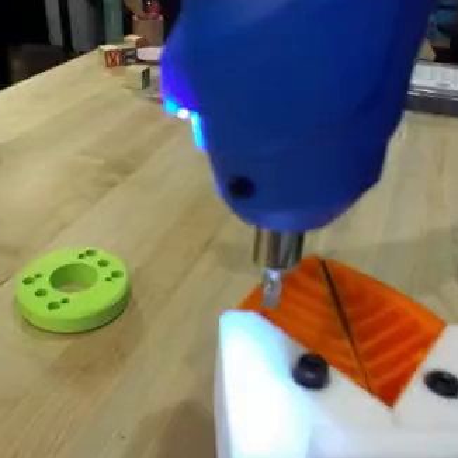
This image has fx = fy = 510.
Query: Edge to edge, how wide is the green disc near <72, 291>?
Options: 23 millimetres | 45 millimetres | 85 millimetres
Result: 85 millimetres
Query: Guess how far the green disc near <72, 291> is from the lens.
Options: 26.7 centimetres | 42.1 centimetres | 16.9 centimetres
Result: 42.1 centimetres
